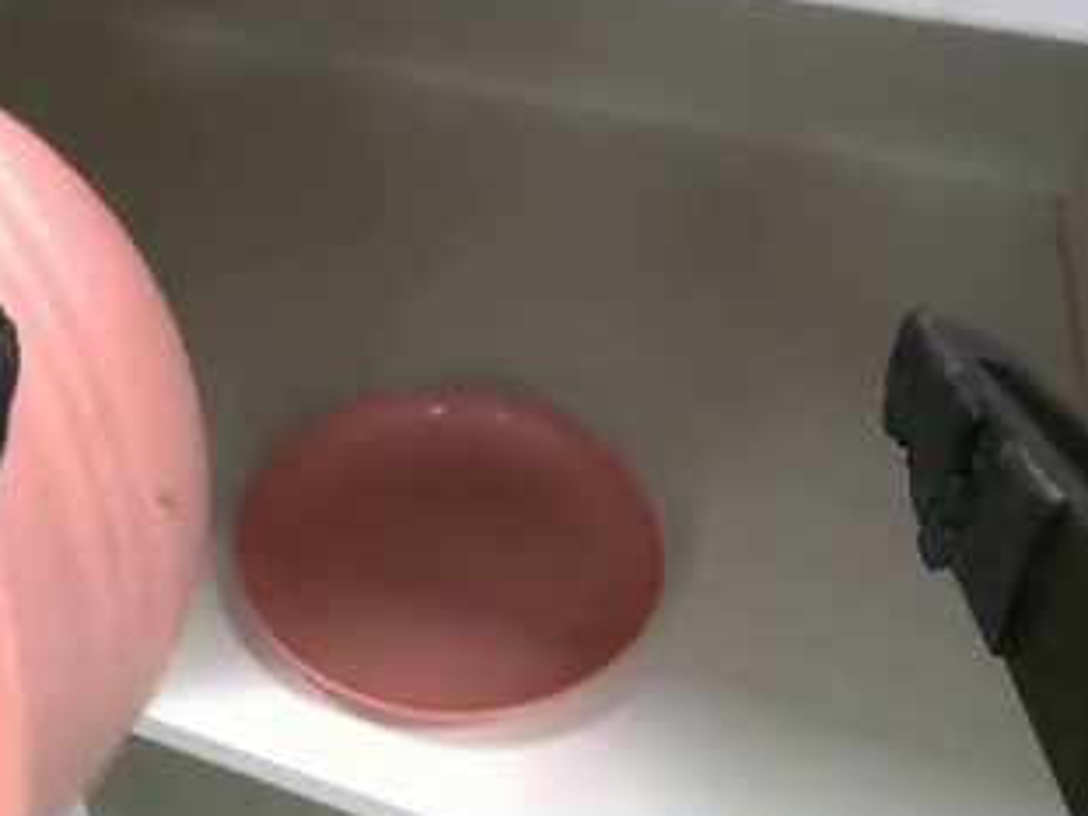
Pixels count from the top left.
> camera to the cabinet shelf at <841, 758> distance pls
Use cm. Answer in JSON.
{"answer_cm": 36.6}
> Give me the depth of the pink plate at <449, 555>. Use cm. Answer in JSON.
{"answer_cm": 43.1}
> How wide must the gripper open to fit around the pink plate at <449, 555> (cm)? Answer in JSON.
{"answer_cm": 16.0}
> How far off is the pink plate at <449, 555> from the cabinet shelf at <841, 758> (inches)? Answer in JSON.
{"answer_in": 5.9}
